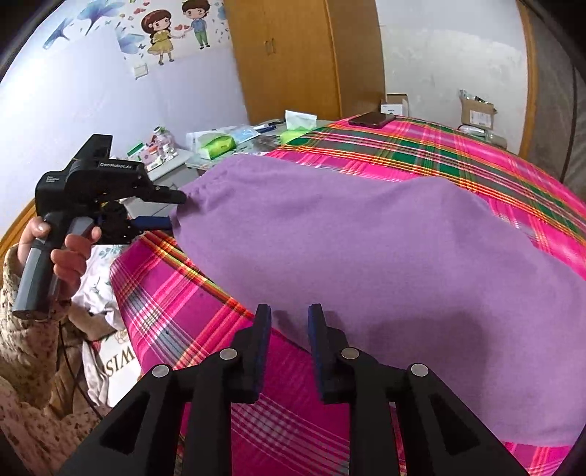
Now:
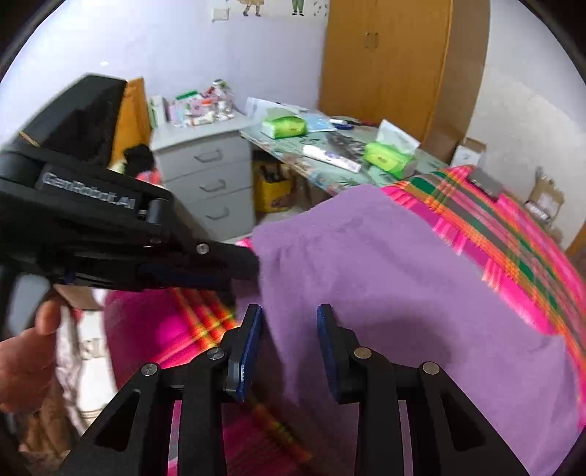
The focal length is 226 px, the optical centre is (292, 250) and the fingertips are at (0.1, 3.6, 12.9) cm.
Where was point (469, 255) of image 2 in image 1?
[329, 165]
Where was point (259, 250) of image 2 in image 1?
[186, 191]
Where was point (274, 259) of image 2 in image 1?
[195, 195]
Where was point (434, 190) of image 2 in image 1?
[309, 140]
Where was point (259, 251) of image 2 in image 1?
[186, 191]
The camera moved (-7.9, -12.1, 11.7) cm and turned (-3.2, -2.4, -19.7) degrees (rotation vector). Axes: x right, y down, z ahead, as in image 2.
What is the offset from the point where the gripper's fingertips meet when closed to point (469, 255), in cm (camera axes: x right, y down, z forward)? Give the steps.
In image 1: (329, 165)
Lens distortion: too large to triangulate
Depth ≈ 18.4 cm
Right of the camera ≈ 18.7 cm
Down from the camera ≈ 0.5 cm
From the fingertips = (right, down, depth) - fingertips = (18.7, 0.5, 18.4) - (0.1, 3.6, 12.9) = (18.6, -3.1, 5.5) cm
Is that point where the fingertips would close? no
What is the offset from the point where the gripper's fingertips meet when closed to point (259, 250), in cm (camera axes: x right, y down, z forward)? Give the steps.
In image 1: (186, 191)
Lens distortion: too large to triangulate
Depth ≈ 13.9 cm
Right of the camera = (x - centre x) × depth / focal length = (259 - 292) × 13.9 / 226 = -2.0 cm
Down from the camera = (y - centre y) × depth / focal length = (250 - 250) × 13.9 / 226 = 0.0 cm
From the fingertips = (right, down, depth) - fingertips = (-2.0, 0.0, 13.9) - (0.1, 3.6, 12.9) = (-2.1, -3.6, 1.0) cm
Is that point where the fingertips would close? no
